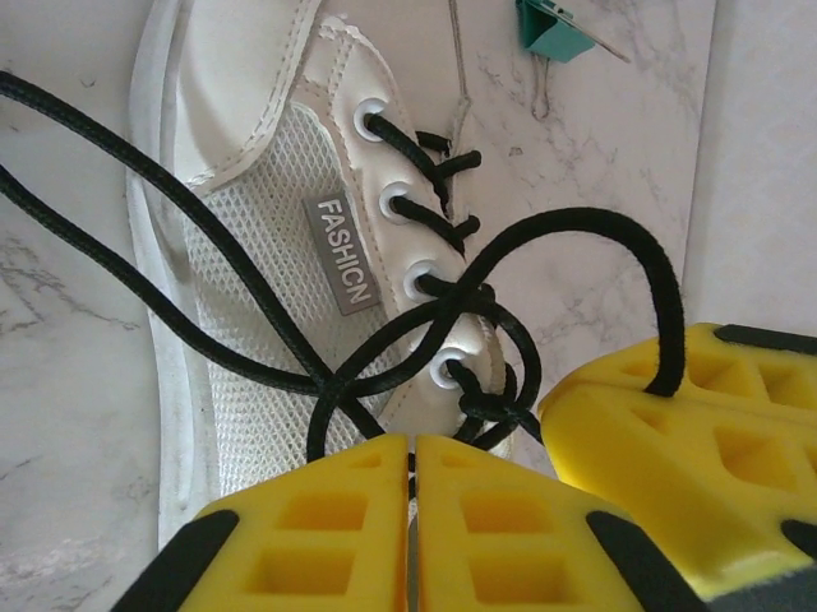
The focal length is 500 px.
### Before grasping the small teal clip at x=555, y=28, what lateral and vertical alignment move is needed? Reply in plain English.
2.8 in right and 2.8 in up to line up with the small teal clip at x=555, y=28.

### How far in front of the tool tip does the small teal clip at x=555, y=28 sit along the gripper's axis, ignoring sideways offset? Reply in plain English.
Looks like 8.6 in.

